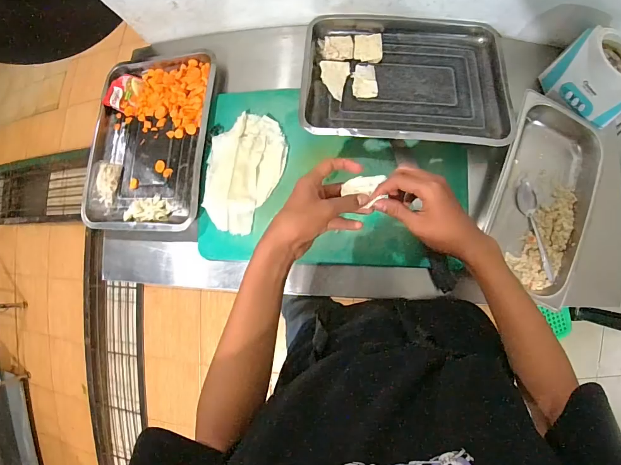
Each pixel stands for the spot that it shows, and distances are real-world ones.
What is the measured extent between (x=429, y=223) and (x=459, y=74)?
0.339 m

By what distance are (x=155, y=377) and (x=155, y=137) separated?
1179 millimetres

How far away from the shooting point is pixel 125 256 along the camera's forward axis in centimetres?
66.4

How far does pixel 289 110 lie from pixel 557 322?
3.625ft

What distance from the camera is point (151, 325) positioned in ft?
4.908

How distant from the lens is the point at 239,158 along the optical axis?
642 mm

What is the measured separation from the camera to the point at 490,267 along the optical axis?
0.423 meters

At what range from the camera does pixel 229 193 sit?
0.636m

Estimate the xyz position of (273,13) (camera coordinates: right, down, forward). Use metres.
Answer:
(-0.067, -0.396, 0.613)

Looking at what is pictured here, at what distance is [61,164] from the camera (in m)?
1.695

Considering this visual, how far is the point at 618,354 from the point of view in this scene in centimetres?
121.1

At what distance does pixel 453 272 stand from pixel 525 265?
5.59 inches

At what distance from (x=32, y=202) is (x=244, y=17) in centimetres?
168.7

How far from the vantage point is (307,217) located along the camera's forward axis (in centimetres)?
44.7

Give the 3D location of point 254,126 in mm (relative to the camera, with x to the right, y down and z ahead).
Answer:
(-94, -182, 642)

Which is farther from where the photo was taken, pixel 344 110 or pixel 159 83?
pixel 159 83

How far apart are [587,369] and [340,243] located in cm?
137.6

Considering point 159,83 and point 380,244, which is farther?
point 159,83

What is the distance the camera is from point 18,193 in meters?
1.690

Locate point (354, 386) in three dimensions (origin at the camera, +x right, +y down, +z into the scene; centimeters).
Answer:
(4.0, 13.9, 33.0)
